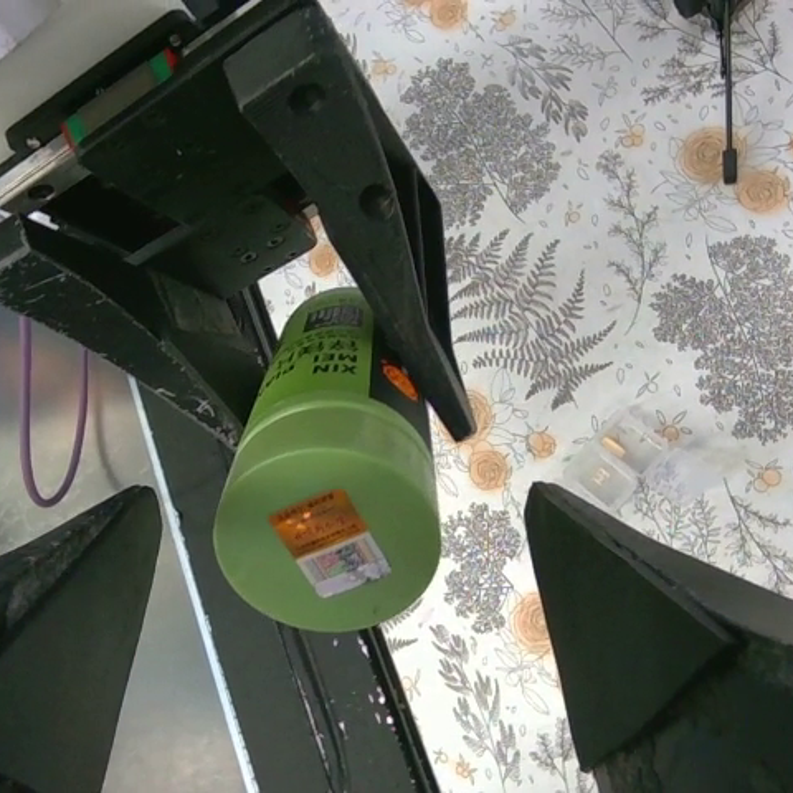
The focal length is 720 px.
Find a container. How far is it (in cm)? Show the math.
Location: (326, 536)
Edges: (235, 460), (432, 460)
Apparent size = 432 - 235 = 197 px
Physical size ≈ 4.3 cm
Depth = focal length × physical size / apparent size = 720 × 4.3 / 197 = 15.7 cm
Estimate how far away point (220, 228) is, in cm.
20.5
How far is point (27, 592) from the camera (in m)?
0.089
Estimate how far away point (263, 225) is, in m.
0.212
